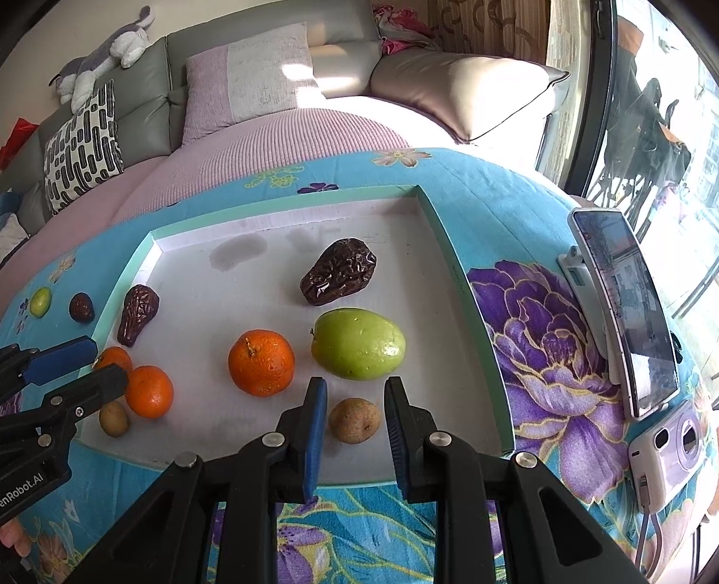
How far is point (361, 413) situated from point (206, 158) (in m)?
0.544

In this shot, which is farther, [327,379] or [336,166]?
[336,166]

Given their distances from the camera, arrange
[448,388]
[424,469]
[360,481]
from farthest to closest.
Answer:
[448,388]
[360,481]
[424,469]

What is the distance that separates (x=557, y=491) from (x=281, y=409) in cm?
14.6

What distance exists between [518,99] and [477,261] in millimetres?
428

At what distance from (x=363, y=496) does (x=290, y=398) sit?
0.071 meters

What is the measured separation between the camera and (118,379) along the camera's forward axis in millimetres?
108

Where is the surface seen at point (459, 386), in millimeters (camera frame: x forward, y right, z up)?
(155, 59, -54)

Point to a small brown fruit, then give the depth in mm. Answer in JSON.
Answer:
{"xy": [354, 420], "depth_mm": 130}

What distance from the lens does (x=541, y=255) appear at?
0.715 feet

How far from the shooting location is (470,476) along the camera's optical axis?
0.058 meters

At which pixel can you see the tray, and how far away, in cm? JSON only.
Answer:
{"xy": [467, 290], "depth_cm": 17.0}

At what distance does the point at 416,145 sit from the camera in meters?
0.449

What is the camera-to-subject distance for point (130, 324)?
0.594 ft

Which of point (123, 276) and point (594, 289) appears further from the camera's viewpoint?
point (123, 276)

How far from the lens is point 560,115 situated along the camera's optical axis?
0.430 m

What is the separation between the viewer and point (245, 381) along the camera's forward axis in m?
0.140

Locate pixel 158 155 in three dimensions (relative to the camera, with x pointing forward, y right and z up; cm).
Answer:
(75.0, -70.3, 50.1)

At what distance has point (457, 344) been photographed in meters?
0.173
